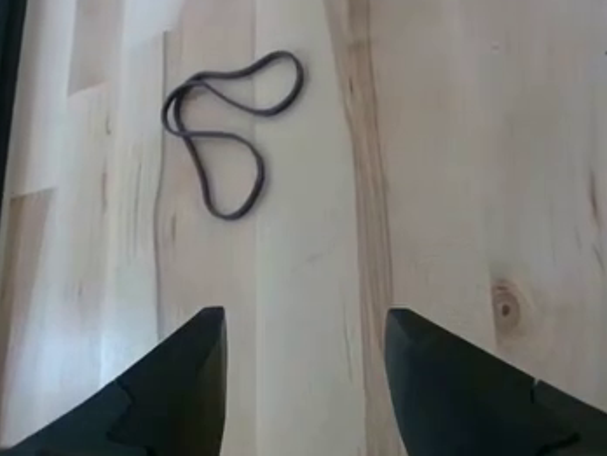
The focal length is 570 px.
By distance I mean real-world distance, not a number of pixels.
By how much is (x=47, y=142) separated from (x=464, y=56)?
234mm

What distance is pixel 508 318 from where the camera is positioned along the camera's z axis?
177 mm

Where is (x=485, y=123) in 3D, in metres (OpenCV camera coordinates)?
(0.060, -0.035, 0.194)

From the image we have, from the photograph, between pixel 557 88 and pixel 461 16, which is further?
pixel 461 16

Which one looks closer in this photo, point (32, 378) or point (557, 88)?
point (557, 88)

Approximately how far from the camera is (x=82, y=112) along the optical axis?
12.03 inches

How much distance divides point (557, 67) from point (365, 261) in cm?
8.8

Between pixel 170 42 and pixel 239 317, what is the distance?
0.148 meters

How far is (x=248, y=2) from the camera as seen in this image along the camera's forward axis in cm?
26.1

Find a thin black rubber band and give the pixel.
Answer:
(255, 165)

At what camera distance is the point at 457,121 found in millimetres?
199

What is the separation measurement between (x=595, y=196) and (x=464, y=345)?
4.19 inches

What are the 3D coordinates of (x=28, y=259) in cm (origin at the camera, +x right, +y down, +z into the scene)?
(-15.3, 1.7, 30.1)

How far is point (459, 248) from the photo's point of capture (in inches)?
7.44

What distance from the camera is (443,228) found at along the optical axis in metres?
0.193

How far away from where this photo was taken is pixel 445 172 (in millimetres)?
197

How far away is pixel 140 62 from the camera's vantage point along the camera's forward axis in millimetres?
291
